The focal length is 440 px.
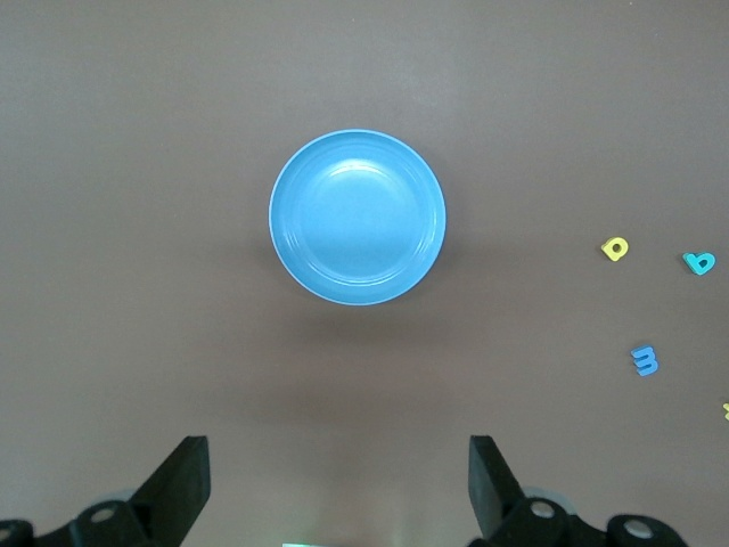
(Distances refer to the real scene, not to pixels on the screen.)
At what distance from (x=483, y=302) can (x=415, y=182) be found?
0.553 ft

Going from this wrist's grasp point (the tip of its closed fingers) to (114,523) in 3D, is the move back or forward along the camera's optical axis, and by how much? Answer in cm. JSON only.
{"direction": "back", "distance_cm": 6.4}

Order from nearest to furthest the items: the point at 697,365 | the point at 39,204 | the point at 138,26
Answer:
1. the point at 138,26
2. the point at 39,204
3. the point at 697,365

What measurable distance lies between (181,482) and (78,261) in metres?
0.515

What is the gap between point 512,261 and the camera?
524 millimetres

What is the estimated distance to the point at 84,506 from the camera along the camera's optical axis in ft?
2.083

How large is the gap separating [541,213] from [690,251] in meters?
0.186

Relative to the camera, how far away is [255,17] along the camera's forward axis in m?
0.463

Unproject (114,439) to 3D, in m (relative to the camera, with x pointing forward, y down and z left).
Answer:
(0.604, 0.222, 0.350)

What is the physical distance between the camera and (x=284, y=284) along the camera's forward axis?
1.767 feet

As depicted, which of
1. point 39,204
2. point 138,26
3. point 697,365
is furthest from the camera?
point 697,365

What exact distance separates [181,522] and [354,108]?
44.1 cm

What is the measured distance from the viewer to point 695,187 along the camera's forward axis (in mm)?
496

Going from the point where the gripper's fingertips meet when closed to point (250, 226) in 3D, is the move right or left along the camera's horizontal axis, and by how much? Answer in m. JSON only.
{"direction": "left", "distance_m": 0.129}

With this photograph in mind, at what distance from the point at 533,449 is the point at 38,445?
682 mm

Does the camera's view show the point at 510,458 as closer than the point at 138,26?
No

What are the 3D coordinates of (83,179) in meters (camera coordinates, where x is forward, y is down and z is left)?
(0.511, -0.116, 0.332)

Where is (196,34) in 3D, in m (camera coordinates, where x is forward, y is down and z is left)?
(0.468, -0.261, 0.184)

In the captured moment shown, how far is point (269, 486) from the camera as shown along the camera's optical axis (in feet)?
2.026

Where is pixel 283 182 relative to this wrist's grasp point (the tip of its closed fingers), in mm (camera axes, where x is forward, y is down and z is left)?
(324, -168, 84)

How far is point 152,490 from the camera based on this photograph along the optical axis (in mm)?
115

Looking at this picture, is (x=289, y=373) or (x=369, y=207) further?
(x=289, y=373)

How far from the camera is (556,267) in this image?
525mm

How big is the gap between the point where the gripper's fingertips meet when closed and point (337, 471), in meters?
0.489

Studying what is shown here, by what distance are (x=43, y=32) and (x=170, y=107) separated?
149mm

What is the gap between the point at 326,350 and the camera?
1.838 ft
